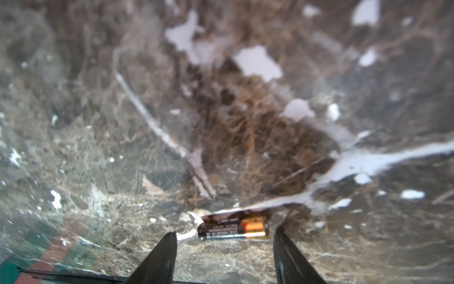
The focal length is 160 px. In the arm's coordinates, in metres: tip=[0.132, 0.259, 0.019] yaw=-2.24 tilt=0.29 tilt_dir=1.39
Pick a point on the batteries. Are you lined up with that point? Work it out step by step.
Batteries: pixel (233, 227)
Where the gripper would land: (223, 238)
Gap right in the image ≈ 0.006 m
Gap up in the image ≈ 0.011 m
Image right, in the arm's axes = (cos(yaw), sin(yaw)) = (cos(-2.24), sin(-2.24)) = (-0.620, -0.784)
Image up, in the arm's axes = (-sin(yaw), cos(yaw)) = (0.784, -0.620)
Move = gap right × image right + gap up × image up = 0.006 × (-0.620, -0.784) + 0.011 × (0.784, -0.620) = (0.005, -0.012) m
Goal = tip + move = (0.132, 0.259) + (0.005, -0.012) = (0.137, 0.247) m
Distance to move = √(0.005² + (-0.012)²) = 0.013 m
Lined up (within 0.02 m)? 0.013 < 0.02, so yes
